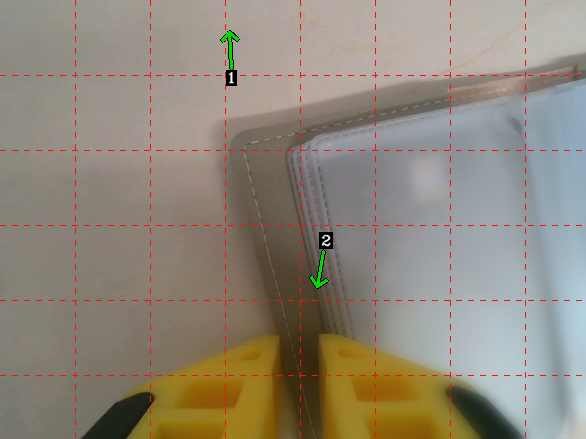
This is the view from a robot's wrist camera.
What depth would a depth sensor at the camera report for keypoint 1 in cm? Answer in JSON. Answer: {"answer_cm": 9.1}
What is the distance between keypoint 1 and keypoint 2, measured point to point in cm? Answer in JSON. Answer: {"answer_cm": 6.9}
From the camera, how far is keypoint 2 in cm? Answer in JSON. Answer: {"answer_cm": 9.4}
